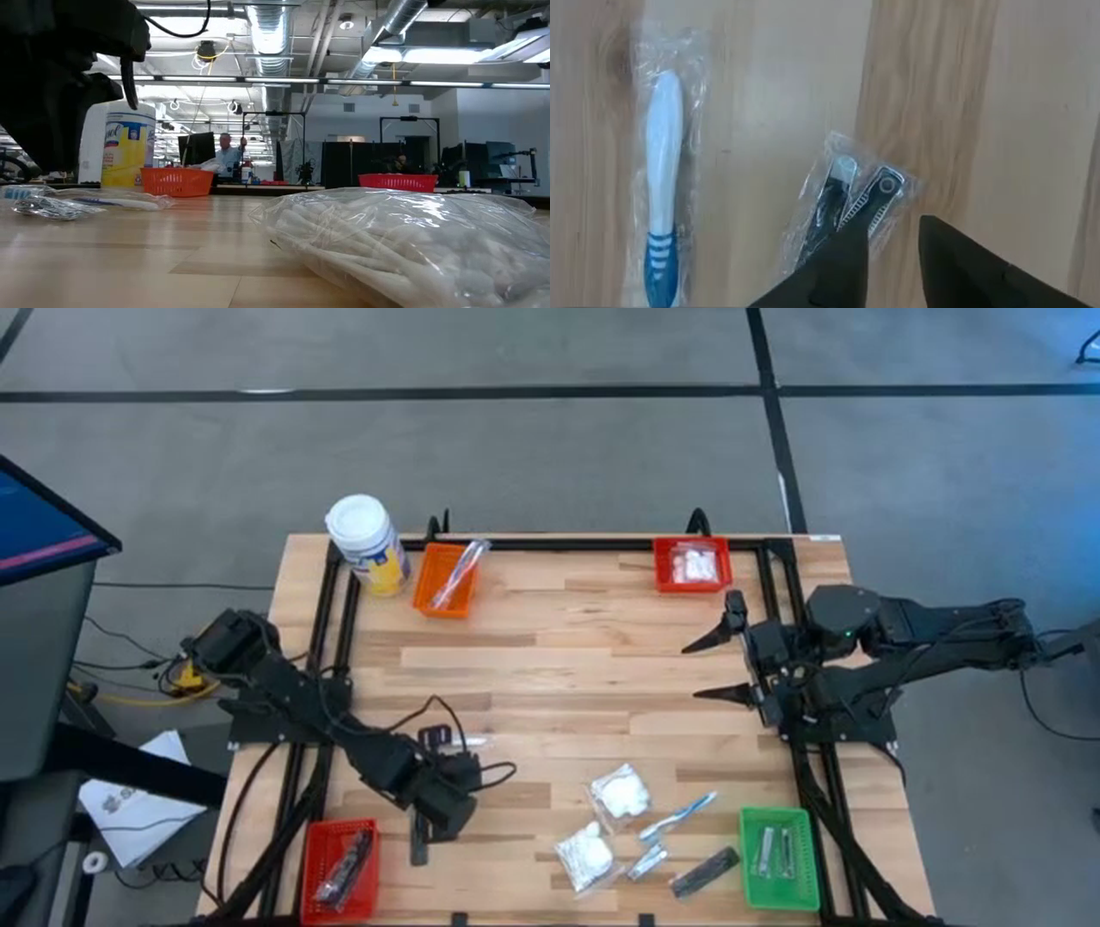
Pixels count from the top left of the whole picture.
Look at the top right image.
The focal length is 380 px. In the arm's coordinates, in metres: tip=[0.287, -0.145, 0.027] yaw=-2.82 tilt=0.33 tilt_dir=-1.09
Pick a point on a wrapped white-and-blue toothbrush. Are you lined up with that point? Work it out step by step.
Wrapped white-and-blue toothbrush: at (663, 180)
Going straight down, the gripper lands at: (896, 212)
Offset right in the picture ≈ -0.087 m
Offset up in the picture ≈ 0.013 m
Picture right, in the arm's axes = (cos(yaw), sin(yaw)) = (cos(-2.82), sin(-2.82)) = (-0.949, -0.316)
Picture up, in the arm's axes = (-sin(yaw), cos(yaw)) = (0.316, -0.949)
Move = offset right × picture right + offset up × picture up = -0.087 × (-0.949, -0.316) + 0.013 × (0.316, -0.949) = (0.087, 0.015) m
Goal = tip + move = (0.287, -0.145) + (0.087, 0.015) = (0.374, -0.130) m
Length of the move = √(0.087² + 0.015²) = 0.088 m
Lined up (within 0.02 m)? 0.088 ≥ 0.02, so no
